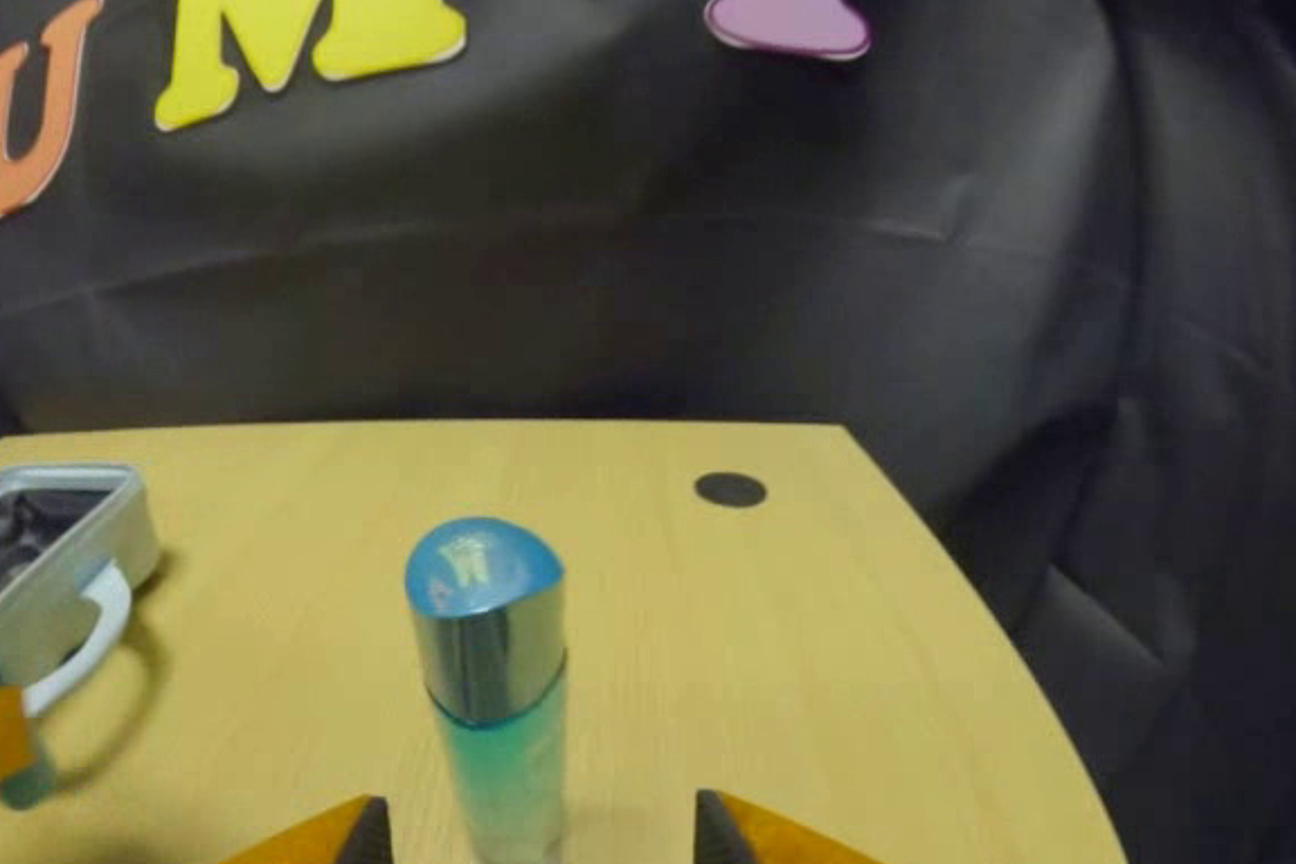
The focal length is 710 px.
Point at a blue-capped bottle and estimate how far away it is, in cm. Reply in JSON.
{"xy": [478, 577], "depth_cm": 15.2}
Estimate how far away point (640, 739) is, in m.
0.296
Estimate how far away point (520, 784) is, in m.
0.177
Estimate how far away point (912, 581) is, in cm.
39.3
